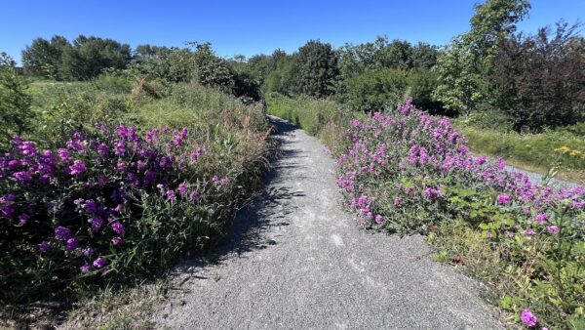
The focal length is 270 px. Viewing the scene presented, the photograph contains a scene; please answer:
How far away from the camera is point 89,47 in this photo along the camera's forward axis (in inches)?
1734

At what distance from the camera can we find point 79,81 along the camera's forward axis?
338 inches

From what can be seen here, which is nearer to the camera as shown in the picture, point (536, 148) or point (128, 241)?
point (128, 241)

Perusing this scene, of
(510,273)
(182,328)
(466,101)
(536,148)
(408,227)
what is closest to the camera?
(182,328)

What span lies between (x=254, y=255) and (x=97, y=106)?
4608mm

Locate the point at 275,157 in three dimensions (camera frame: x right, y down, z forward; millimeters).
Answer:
(-427, -183, 6793)

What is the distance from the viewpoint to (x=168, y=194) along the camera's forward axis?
269cm

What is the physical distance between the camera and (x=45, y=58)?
4075cm

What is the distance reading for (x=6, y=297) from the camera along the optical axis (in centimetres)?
204

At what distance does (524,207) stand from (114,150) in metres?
4.09

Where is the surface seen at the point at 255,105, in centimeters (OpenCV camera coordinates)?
(-130, -209, 961)

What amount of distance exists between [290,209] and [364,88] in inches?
599

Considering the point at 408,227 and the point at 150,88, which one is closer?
the point at 408,227

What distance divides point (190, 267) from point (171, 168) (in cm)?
119

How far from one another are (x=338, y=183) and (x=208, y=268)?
253cm

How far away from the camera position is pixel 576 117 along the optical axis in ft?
33.2

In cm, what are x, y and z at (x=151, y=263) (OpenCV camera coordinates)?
(-131, 91, 251)

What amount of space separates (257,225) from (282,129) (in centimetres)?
919

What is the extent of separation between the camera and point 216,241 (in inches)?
119

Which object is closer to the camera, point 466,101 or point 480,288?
point 480,288

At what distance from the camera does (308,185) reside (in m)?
4.91

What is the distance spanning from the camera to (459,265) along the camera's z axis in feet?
8.73

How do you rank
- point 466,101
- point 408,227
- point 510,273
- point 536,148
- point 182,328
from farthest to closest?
point 466,101
point 536,148
point 408,227
point 510,273
point 182,328
